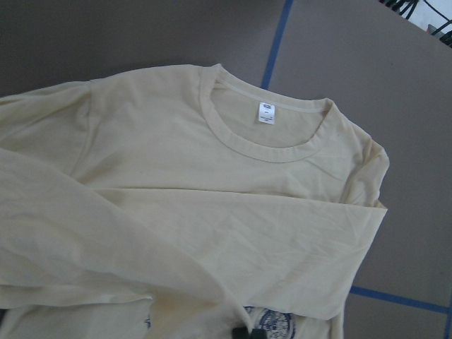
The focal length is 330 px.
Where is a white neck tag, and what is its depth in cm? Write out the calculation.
Pixel: (265, 114)
Edges: (266, 103), (266, 122)
Size in pixels = 122 - 103 = 19 px
Real size: about 2.5 cm
Depth = focal length * real size / size in pixels = 330 * 2.5 / 19 = 43.4 cm
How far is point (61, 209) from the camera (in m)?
0.25
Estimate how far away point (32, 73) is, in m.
0.32
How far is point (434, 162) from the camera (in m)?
0.55
